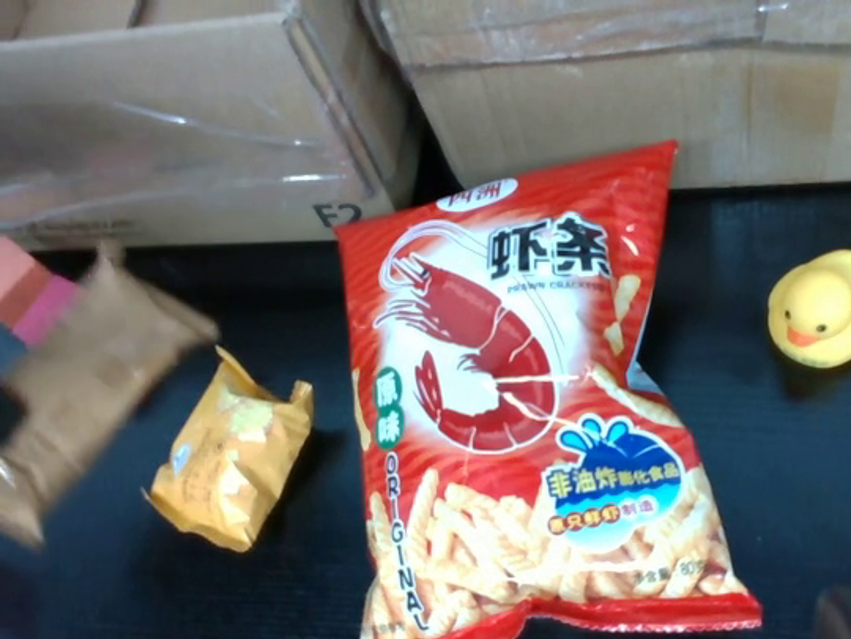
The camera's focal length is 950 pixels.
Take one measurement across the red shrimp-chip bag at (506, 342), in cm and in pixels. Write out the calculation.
Real size: about 18.5 cm
Opposite edges: (481, 187), (550, 615)
Size in pixels = sqrt((550 - 481)^2 + (615 - 187)^2) = 434 px
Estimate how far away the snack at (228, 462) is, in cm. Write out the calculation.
Real size: about 7.2 cm
Opposite edges: (194, 531), (264, 390)
Size in pixels = sqrt((264 - 194)^2 + (531 - 390)^2) = 157 px
Distance from the camera = focal length * real size / size in pixels = 950 * 7.2 / 157 = 43.6 cm
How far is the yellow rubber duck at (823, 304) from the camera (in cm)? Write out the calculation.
Real size: about 4.6 cm
Opposite edges: (804, 263), (850, 360)
Size in pixels = sqrt((850 - 804)^2 + (360 - 263)^2) = 107 px
Distance from the camera = focal length * real size / size in pixels = 950 * 4.6 / 107 = 40.8 cm
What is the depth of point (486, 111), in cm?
44.4
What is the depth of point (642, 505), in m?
0.35
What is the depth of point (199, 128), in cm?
42.5
